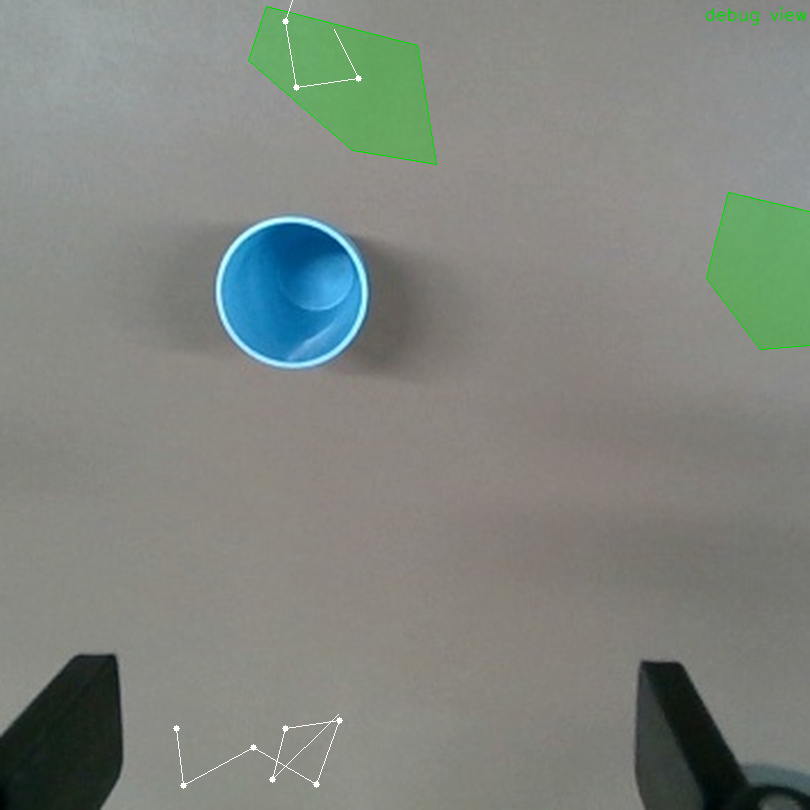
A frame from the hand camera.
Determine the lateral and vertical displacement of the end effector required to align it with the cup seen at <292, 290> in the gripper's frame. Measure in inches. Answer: left: 3.2 in, up: 2.2 in
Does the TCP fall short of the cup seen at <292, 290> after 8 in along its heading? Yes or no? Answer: yes
